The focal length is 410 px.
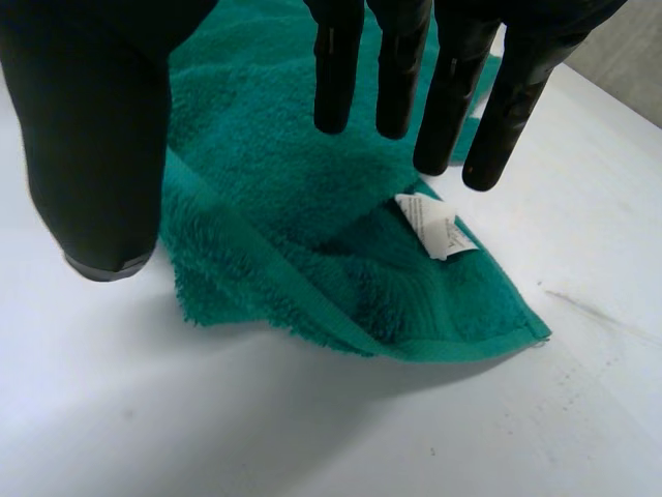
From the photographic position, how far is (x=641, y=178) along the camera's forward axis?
0.390 m

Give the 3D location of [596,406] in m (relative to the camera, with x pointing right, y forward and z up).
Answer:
(0.118, 0.178, -0.071)

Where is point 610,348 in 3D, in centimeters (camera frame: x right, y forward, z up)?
(14.5, 20.6, -5.3)

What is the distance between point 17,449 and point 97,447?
2.0 cm

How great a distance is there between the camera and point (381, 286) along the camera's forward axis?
0.177 m

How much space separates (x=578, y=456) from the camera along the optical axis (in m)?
0.158

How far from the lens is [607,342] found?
209 millimetres

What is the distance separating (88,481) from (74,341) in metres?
0.043

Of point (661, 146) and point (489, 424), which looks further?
point (661, 146)

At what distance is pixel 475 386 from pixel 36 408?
0.152m

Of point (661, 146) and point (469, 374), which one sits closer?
point (469, 374)

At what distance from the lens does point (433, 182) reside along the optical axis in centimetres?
25.5

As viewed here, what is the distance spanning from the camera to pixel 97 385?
0.125 m

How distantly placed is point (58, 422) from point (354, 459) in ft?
0.295

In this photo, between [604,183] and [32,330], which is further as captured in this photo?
[604,183]

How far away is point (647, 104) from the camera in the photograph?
1.898 feet

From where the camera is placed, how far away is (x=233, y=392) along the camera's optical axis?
5.31 inches
